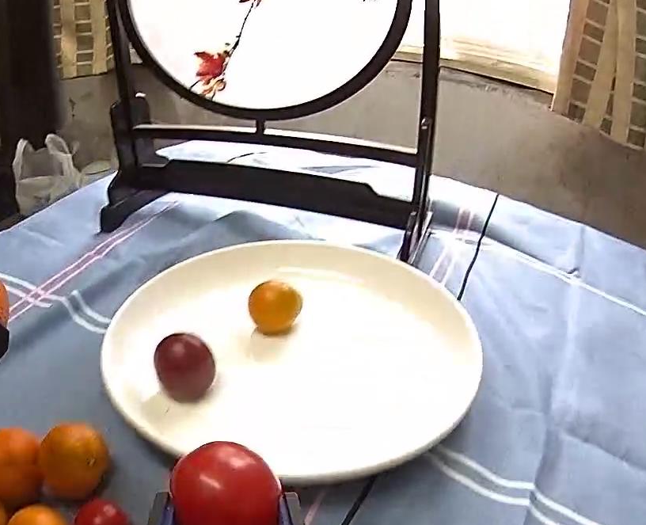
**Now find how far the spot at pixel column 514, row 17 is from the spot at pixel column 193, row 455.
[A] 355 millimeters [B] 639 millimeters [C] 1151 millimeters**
[C]

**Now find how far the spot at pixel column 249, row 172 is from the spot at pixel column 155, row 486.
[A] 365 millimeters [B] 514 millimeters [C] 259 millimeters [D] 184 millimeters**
[A]

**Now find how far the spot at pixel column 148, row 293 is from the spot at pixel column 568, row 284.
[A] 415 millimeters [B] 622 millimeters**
[A]

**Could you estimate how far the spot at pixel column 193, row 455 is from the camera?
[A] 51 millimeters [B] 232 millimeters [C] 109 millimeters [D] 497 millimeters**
[C]

